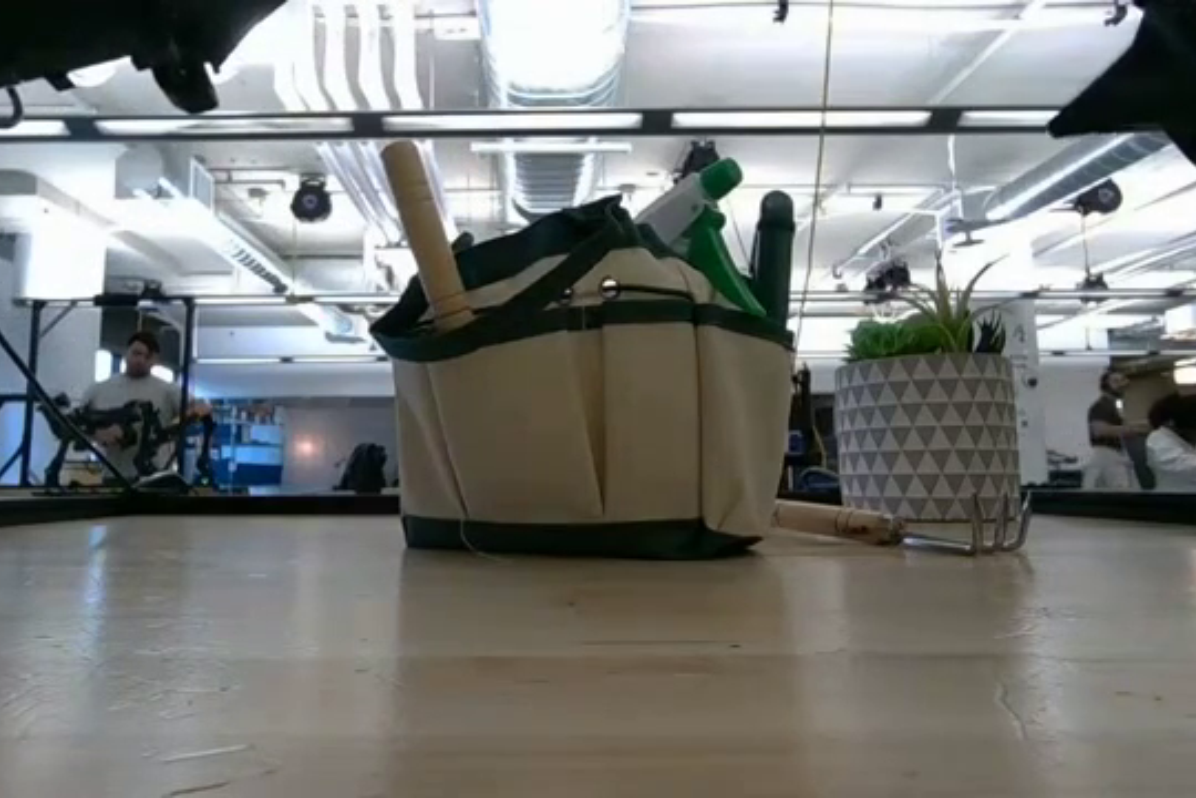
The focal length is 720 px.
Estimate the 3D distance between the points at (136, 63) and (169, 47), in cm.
2.2
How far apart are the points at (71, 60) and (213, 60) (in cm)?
7.2
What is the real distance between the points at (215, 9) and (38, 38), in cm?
9.2
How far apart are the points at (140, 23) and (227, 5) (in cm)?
4.6
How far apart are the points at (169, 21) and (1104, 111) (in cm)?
56.5
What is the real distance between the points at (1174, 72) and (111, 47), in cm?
59.9
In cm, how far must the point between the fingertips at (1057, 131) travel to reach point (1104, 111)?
2.7
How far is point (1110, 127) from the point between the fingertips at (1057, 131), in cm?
2.8
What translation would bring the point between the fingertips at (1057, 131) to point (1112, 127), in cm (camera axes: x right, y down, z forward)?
2.5, 0.3, -1.5
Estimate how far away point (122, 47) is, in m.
0.367
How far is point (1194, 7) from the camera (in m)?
0.420
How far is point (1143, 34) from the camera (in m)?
0.446
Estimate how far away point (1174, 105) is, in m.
0.452
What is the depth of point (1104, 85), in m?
0.460
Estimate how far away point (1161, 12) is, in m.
0.431
